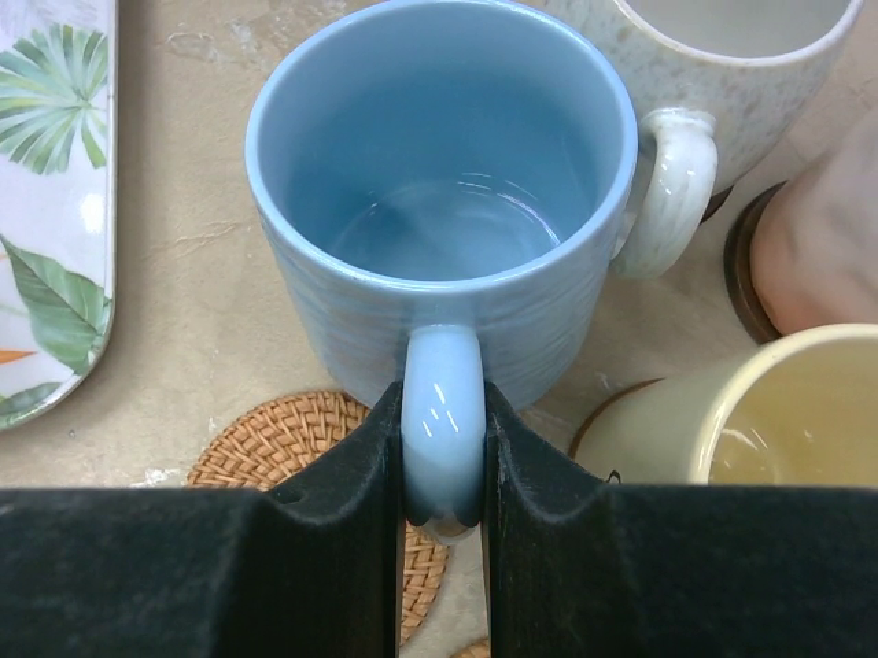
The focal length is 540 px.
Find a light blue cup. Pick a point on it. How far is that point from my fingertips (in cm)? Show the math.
Where the fingertips would meet: at (444, 393), depth ≈ 15.0 cm
Light blue cup: at (443, 144), depth ≈ 17.7 cm
Forward = object depth - fingertip depth = 17.7 - 15.0 = 2.7 cm
Right of the fingertips ≈ 0.0 cm
Down from the fingertips ≈ -7.9 cm
Straight-line distance = √(forward² + right² + down²) = √(2.7² + 0.0² + (-7.9)²) = 8.3 cm
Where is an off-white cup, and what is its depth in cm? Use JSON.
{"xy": [720, 74], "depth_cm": 14.3}
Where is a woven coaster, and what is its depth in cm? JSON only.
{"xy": [281, 435], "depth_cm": 19.9}
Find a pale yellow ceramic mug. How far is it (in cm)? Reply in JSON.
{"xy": [778, 414], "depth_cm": 16.3}
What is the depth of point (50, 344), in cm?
20.5
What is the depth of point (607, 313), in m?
0.218
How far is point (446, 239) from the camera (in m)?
0.191
